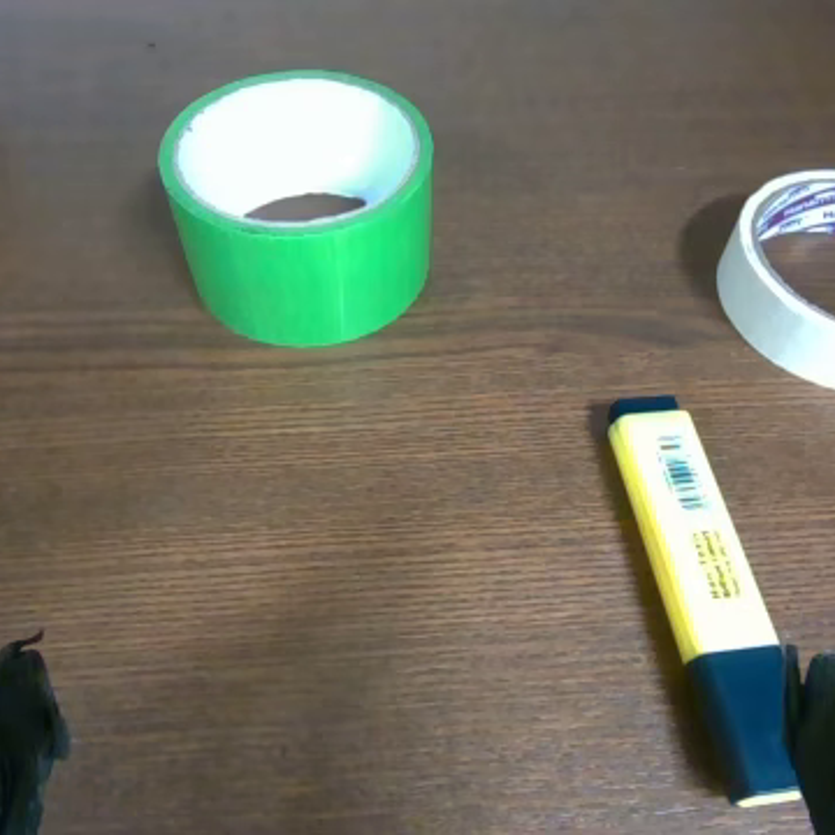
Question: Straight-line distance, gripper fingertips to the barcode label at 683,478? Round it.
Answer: About 6 inches.

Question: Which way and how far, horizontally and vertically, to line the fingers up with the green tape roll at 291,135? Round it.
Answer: 2 inches left, 2 inches up.

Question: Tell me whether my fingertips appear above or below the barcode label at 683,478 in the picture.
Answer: Below.

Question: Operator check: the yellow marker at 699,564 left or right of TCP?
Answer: Right.

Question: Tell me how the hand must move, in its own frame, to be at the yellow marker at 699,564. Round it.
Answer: 3 inches right, 2 inches down, 4 inches forward.

